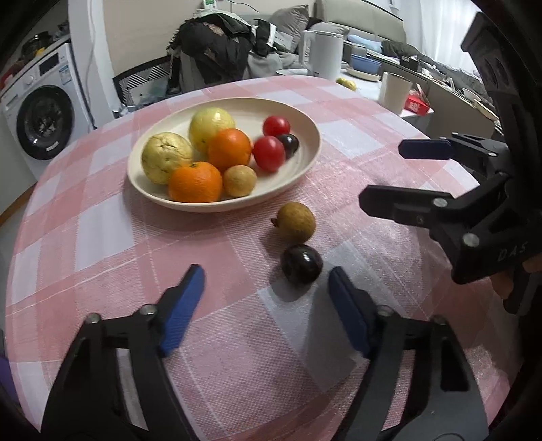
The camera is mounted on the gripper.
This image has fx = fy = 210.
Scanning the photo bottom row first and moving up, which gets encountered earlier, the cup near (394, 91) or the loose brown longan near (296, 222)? the loose brown longan
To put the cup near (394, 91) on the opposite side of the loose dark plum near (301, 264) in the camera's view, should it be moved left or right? left
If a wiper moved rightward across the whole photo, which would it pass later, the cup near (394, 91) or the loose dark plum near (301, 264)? the cup
